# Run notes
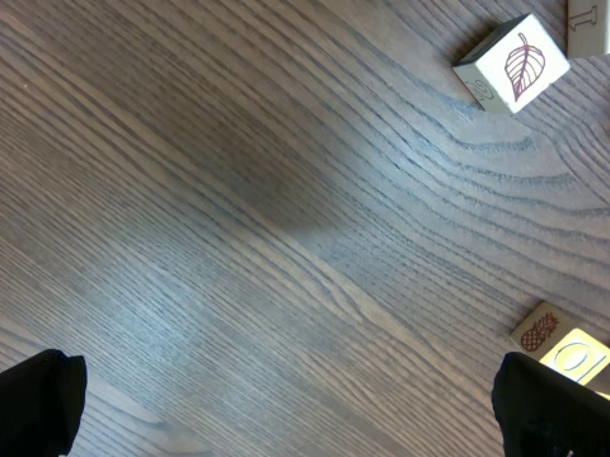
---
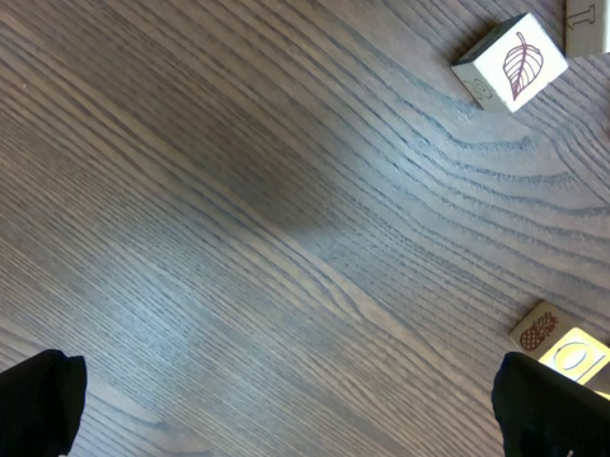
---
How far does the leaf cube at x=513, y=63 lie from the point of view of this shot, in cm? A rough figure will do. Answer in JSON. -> {"answer_cm": 18}
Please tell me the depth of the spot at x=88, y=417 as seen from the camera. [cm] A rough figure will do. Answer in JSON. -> {"answer_cm": 28}
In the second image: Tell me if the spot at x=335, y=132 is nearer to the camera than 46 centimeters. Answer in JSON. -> {"answer": true}
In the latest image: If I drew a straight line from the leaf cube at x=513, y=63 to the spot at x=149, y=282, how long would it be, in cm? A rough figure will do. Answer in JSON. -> {"answer_cm": 22}
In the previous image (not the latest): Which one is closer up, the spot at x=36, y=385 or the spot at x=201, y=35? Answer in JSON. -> {"answer": "spot at x=36, y=385"}
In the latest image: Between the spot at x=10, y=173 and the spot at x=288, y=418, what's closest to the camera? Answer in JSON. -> {"answer": "spot at x=10, y=173"}
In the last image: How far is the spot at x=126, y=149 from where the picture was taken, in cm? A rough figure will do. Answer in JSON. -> {"answer_cm": 22}
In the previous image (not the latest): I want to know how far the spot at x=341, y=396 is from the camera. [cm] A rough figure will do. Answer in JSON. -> {"answer_cm": 27}
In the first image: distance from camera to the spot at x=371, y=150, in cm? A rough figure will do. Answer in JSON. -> {"answer_cm": 23}
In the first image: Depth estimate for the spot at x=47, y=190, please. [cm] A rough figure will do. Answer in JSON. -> {"answer_cm": 23}
